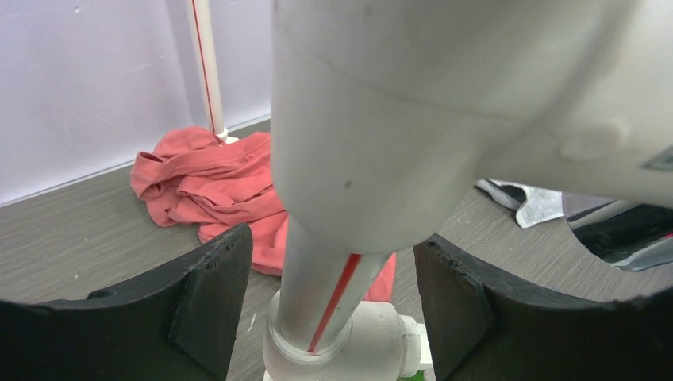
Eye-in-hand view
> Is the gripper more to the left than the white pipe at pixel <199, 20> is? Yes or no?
no
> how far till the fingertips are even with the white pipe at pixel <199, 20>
~33.9 centimetres
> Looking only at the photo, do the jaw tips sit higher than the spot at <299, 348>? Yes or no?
yes
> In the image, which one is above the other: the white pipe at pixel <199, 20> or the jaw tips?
the white pipe at pixel <199, 20>
